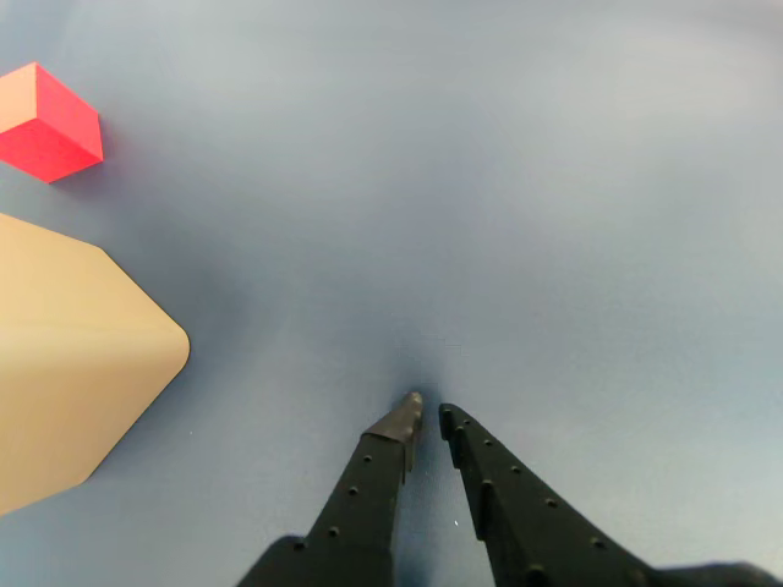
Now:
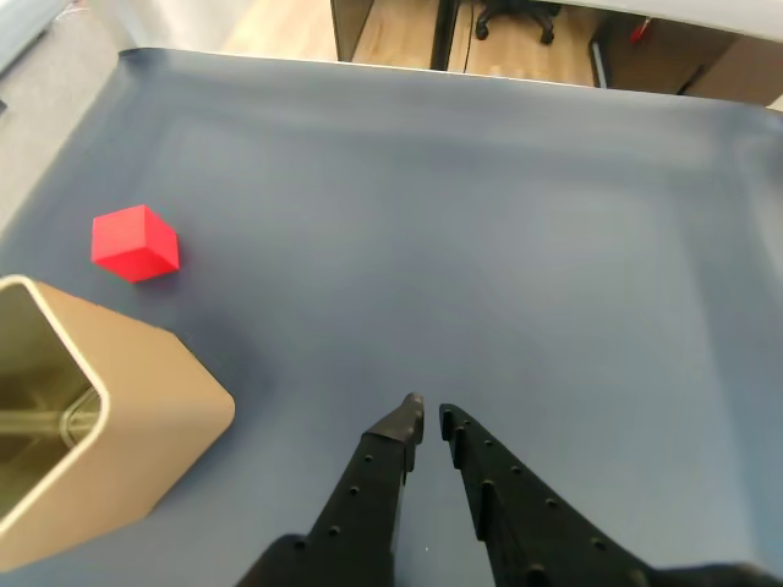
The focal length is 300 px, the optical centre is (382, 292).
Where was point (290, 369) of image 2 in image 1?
[262, 298]
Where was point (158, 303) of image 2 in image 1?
[80, 209]
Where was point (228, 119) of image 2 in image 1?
out of view
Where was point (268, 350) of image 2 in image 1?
[231, 272]
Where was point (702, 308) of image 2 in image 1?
out of view
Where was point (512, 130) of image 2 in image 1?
out of view
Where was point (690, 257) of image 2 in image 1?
out of view
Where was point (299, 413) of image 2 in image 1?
[275, 354]
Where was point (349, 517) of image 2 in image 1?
on the gripper
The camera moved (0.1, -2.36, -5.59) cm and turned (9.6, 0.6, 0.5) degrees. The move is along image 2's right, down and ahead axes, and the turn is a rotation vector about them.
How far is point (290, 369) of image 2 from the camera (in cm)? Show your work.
Match in image 1: (262, 298)
Lens distortion: small
Without the rotation = (262, 298) rotated by (-9.6, -0.6, -0.5) degrees = (256, 350)
Parallax in x = 256 − 290 = -34 px
Pixels from centre = 256 − 382 = -126 px
Depth = (focal length × move right − pixels from centre × move ahead) ÷ parallax = (300 × 0.1 − (-126) × (-5.59)) ÷ (-34) = (30 − 704.34) ÷ (-34) = -674.34 ÷ (-34) = 19.8 cm
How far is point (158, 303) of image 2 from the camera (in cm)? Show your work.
Match in image 1: (80, 209)
Lens distortion: small
Without the rotation = (80, 209) rotated by (-9.6, -0.6, -0.5) degrees = (83, 263)
Parallax in x = 83 − 158 = -75 px
Pixels from centre = 83 − 382 = -299 px
Depth = (focal length × move right − pixels from centre × move ahead) ÷ parallax = (300 × 0.1 − (-299) × (-5.59)) ÷ (-75) = (30 − 1671.41) ÷ (-75) = -1641.41 ÷ (-75) = 21.9 cm
